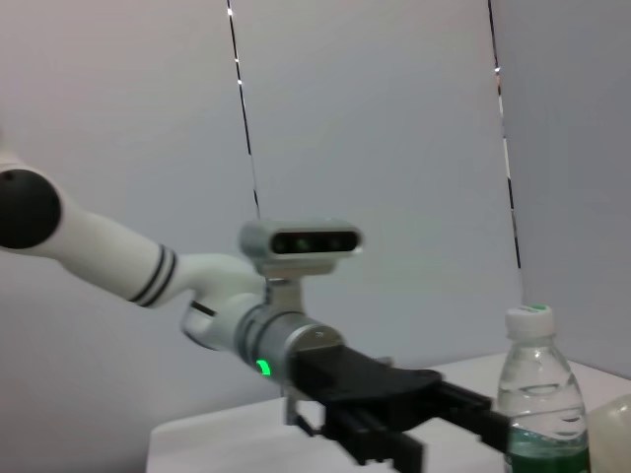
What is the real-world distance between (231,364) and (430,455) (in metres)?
0.373

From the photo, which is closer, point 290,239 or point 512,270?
point 290,239

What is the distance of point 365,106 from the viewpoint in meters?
0.931

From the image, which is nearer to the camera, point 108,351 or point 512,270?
point 108,351

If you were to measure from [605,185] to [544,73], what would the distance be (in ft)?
0.634

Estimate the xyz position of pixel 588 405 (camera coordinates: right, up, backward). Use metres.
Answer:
(0.312, -0.197, -0.709)

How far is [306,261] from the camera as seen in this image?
0.529 metres

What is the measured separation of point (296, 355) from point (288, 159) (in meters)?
0.481

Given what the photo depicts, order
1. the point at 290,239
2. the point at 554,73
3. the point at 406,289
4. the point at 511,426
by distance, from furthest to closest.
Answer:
the point at 406,289 → the point at 554,73 → the point at 290,239 → the point at 511,426

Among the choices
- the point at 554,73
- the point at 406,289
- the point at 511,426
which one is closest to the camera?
the point at 511,426

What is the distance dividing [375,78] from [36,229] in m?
0.592

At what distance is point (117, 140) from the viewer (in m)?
0.863

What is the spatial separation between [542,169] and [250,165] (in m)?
0.434

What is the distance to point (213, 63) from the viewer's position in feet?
2.920

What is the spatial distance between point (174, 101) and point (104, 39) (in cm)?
12.6

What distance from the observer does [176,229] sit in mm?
883

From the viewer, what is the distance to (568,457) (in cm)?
40.4

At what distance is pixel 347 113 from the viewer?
0.927 metres

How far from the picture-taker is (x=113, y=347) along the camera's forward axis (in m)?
0.860

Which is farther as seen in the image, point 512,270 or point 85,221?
point 512,270

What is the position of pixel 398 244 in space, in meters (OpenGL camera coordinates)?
(0.122, -0.011, -0.948)

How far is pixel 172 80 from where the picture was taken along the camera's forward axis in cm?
87.9

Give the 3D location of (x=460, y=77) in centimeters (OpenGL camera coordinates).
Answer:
(22.0, 25.6, -95.4)
